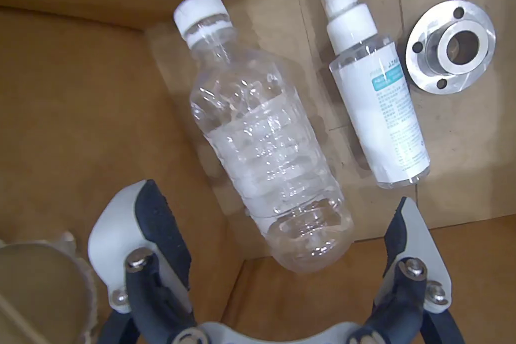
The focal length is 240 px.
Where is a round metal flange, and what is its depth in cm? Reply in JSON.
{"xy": [453, 53], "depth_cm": 15.6}
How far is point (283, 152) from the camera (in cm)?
14.8
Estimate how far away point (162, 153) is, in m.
0.176
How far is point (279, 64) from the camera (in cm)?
15.1
